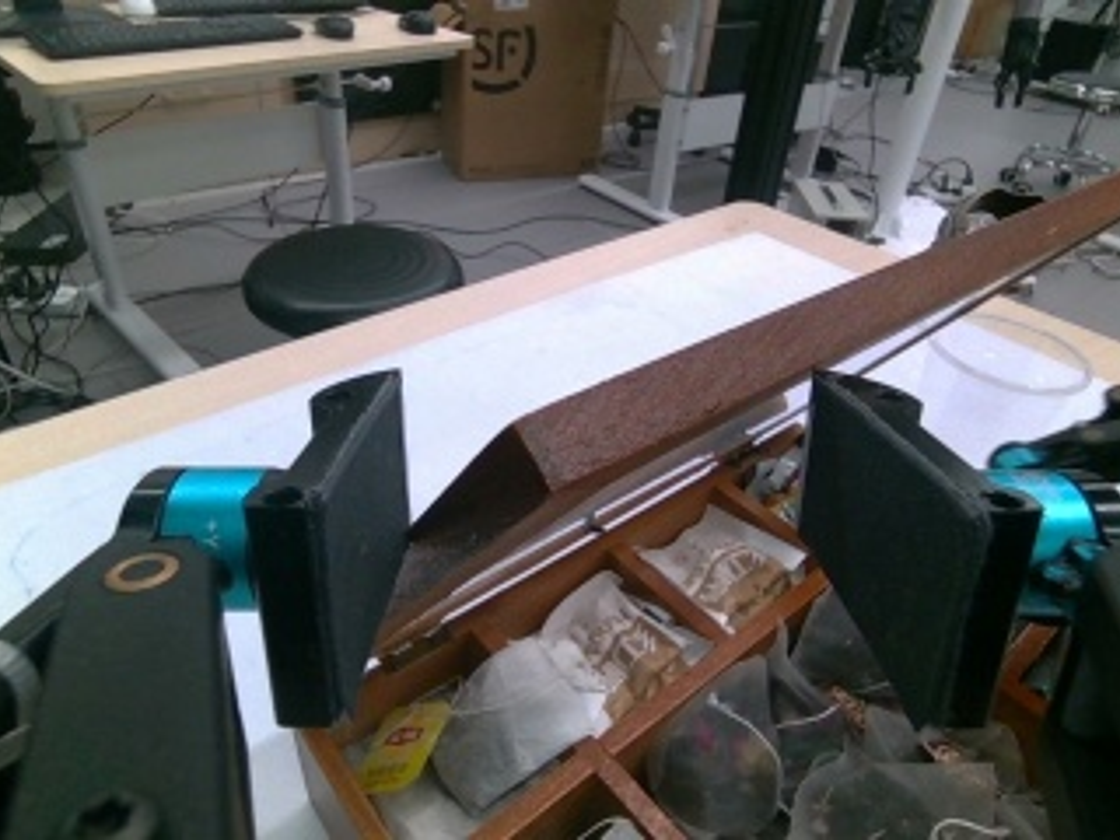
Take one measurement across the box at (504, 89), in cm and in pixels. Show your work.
True size ≈ 55.9 cm
Edge pixels: (446, 89), (607, 89)
Apparent size = 607 - 446 = 161 px
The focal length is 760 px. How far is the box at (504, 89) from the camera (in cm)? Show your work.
Depth = focal length · true size / apparent size = 760 · 55.9 / 161 = 263.9 cm
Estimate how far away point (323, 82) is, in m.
1.777
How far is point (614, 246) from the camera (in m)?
0.688
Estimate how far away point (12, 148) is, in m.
2.308
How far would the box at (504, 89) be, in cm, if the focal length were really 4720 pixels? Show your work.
Depth = focal length · true size / apparent size = 4720 · 55.9 / 161 = 1638.8 cm
